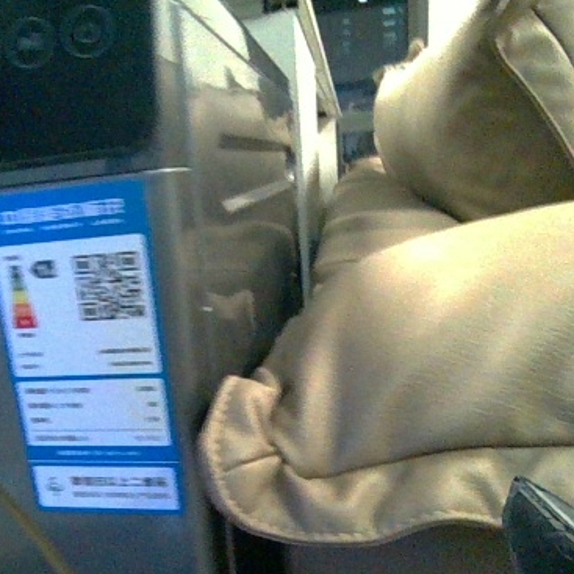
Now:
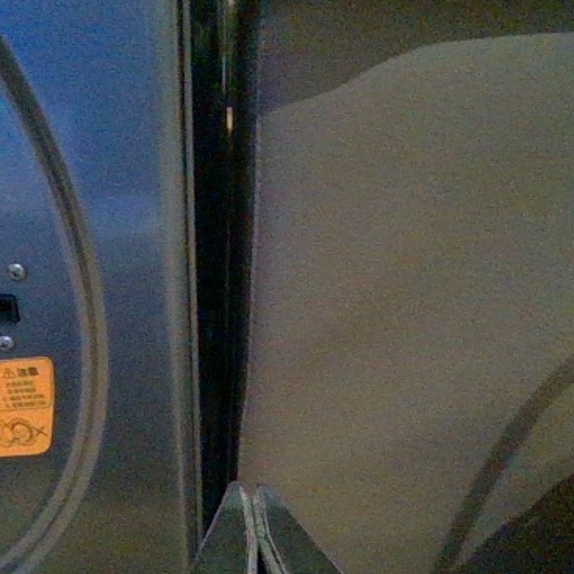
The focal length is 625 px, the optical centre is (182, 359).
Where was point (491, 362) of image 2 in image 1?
out of view
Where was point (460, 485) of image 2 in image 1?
out of view
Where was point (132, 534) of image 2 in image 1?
out of view
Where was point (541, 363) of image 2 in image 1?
out of view
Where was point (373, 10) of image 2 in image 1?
[382, 553]
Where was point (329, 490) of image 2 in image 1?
out of view
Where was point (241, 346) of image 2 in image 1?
out of view
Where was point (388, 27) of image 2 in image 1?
[397, 566]
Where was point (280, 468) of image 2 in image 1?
out of view
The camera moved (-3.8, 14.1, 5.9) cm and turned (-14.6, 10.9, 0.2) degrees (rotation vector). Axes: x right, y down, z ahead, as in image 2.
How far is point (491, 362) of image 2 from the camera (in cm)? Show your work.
Same point in image 1: out of view, so can't triangulate
Depth ≈ 30.1 cm
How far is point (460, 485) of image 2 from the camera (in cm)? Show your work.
Same point in image 1: out of view, so can't triangulate
Depth ≈ 34.2 cm
